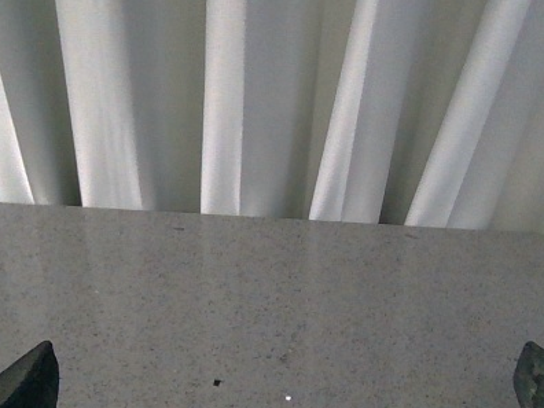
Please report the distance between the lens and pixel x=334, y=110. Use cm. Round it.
61 cm

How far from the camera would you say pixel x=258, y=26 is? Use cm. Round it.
57 cm

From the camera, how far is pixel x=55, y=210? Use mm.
662 mm

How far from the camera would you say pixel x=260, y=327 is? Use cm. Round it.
50 cm

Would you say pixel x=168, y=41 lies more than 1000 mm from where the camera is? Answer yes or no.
no

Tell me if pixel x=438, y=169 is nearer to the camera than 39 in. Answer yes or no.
yes

